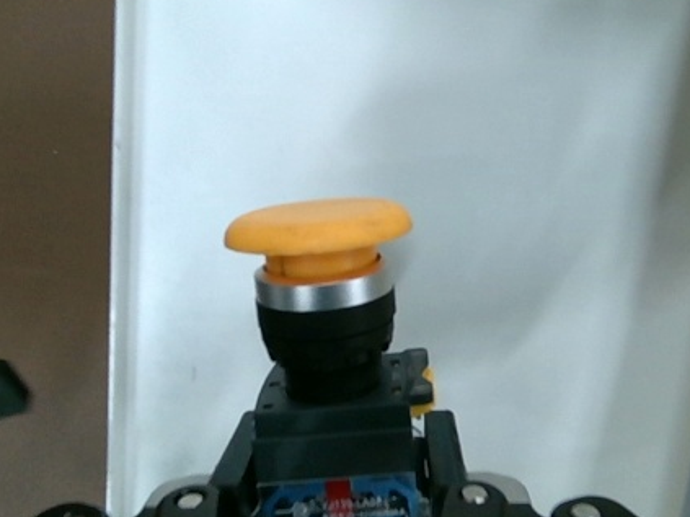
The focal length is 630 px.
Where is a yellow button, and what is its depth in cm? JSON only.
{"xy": [317, 242], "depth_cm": 13.0}
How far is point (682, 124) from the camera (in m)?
0.19
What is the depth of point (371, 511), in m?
0.13
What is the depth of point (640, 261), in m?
0.20
